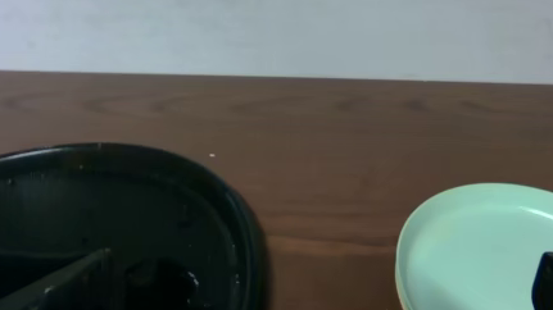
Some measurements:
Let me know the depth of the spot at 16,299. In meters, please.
Roughly 0.076 meters from the viewpoint.
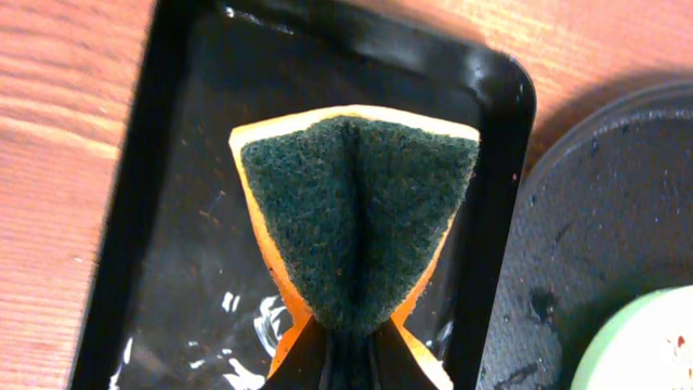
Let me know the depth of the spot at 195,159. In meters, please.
Roughly 0.185 meters from the viewpoint.
